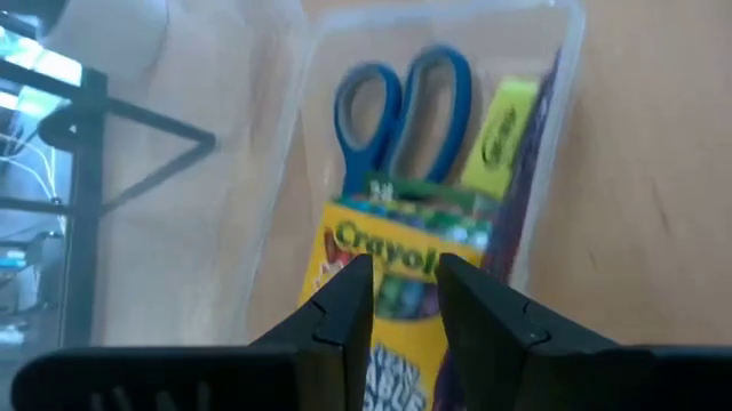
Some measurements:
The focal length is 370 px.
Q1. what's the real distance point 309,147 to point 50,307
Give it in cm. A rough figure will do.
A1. 33 cm

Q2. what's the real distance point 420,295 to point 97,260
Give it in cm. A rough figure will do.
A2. 38 cm

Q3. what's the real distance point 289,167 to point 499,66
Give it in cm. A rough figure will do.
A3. 13 cm

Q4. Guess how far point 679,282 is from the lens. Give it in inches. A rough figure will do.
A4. 5 in

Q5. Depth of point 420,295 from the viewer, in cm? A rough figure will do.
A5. 12 cm

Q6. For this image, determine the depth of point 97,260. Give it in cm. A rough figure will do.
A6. 37 cm

